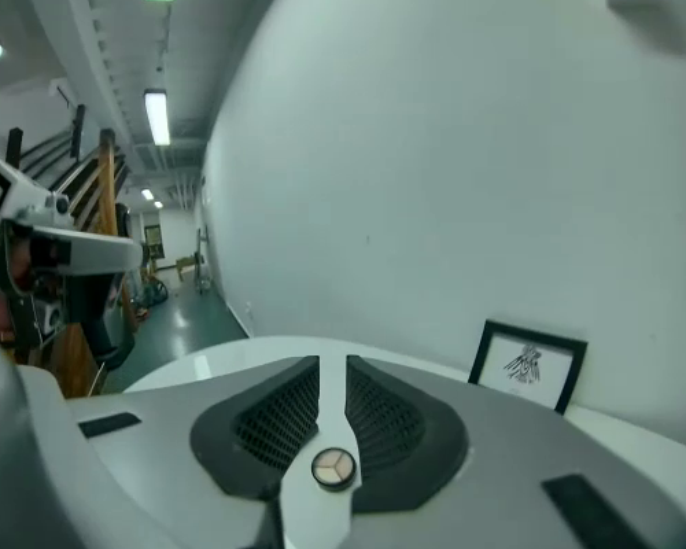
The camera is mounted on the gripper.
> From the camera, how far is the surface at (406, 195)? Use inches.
roughly 14.0 inches
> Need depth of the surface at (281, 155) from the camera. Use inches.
roughly 26.3 inches
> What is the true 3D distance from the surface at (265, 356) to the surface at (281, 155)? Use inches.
roughly 26.2 inches
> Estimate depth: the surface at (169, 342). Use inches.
roughly 64.5 inches
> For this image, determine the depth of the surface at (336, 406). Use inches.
roughly 11.4 inches
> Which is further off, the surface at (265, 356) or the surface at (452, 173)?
the surface at (265, 356)
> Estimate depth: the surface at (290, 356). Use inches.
roughly 16.3 inches
